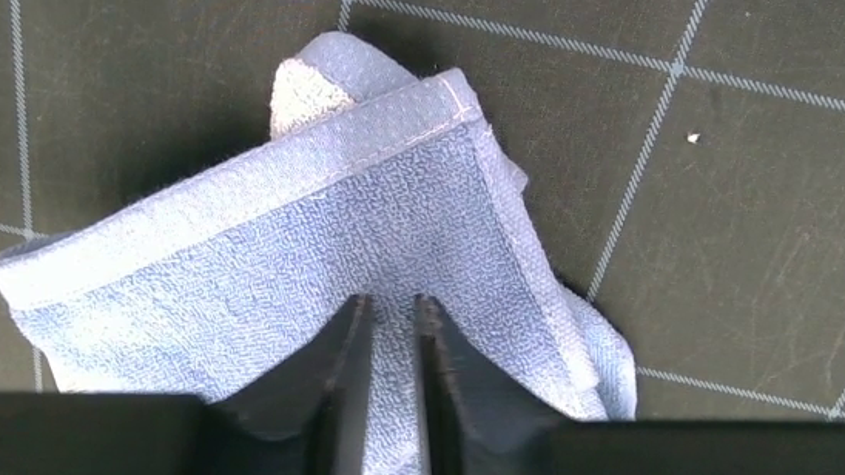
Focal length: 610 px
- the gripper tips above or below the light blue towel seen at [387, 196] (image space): below
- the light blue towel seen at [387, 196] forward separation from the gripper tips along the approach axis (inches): 0.9
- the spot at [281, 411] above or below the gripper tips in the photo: below
